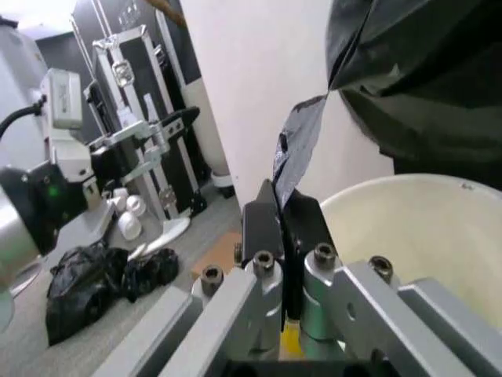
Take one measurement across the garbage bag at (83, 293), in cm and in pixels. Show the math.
Physical size ≈ 25.4 cm
Endpoints: (48, 289), (113, 298)
Size in the image = √((113 − 48)² + (298 − 289)²) = 66 px
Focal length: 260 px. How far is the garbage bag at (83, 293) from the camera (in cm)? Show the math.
Depth = focal length × physical size / size in the image = 260 × 25.4 / 66 = 100.1 cm
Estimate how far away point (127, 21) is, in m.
1.62
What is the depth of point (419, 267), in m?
0.35
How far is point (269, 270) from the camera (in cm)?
8.6
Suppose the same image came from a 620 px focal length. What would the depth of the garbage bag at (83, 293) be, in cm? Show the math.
Depth = focal length × physical size / size in the image = 620 × 25.4 / 66 = 238.6 cm
